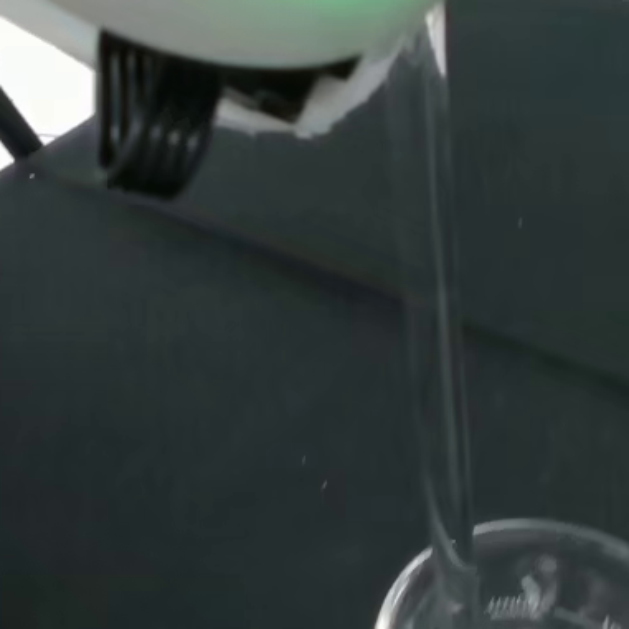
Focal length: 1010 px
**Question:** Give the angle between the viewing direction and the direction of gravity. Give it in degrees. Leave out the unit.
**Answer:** 50

